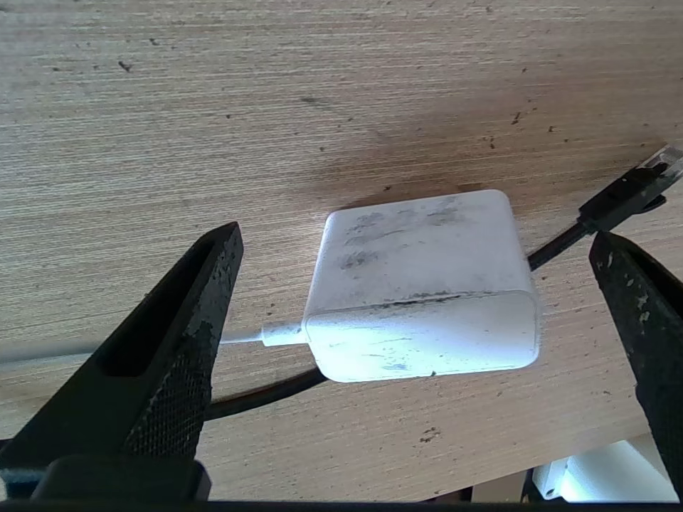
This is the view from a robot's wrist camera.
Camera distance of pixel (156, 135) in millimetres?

121

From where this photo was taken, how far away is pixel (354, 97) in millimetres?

125

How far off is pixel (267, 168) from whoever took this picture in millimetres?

131

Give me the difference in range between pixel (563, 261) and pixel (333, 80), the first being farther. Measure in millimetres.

56

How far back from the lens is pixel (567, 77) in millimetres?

134

